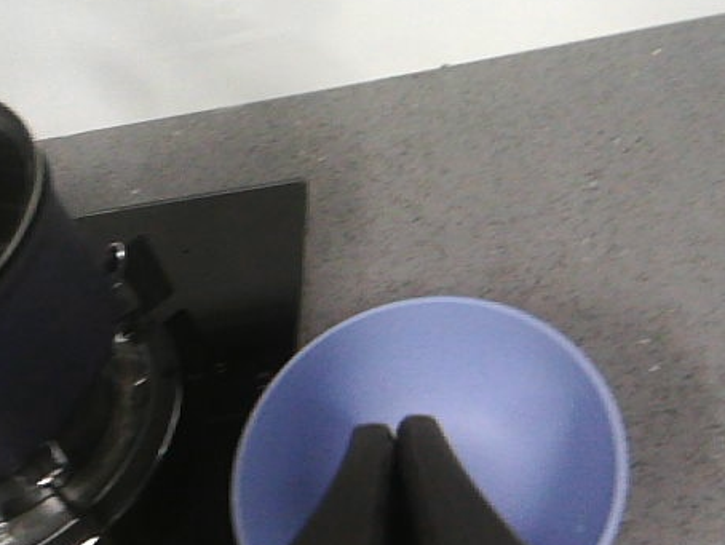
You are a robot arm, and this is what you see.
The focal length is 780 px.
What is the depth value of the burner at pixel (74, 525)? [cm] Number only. 38.3
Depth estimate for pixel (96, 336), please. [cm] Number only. 36.5
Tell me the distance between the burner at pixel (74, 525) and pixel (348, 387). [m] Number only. 0.150
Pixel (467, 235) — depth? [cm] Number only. 46.9
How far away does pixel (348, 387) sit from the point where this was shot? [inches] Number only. 13.9
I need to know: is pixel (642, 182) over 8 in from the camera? Yes.
